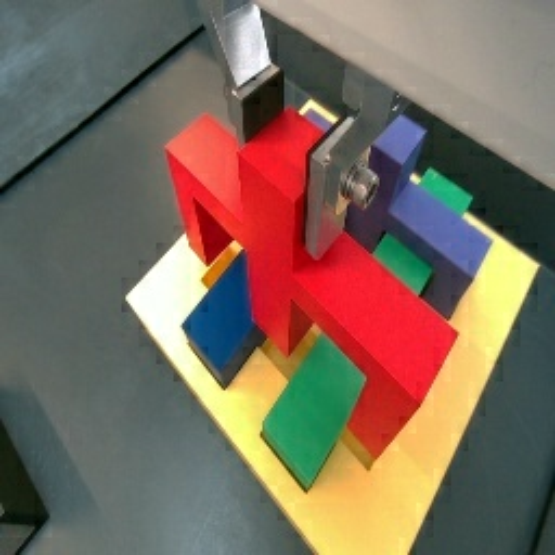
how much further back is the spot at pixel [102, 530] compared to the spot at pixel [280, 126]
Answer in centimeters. 10.5
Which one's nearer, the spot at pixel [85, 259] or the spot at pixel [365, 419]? spot at pixel [365, 419]
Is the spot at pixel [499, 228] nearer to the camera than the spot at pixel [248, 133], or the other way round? spot at pixel [248, 133]
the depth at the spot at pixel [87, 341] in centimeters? 30.8
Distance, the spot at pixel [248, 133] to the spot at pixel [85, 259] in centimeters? 27.4
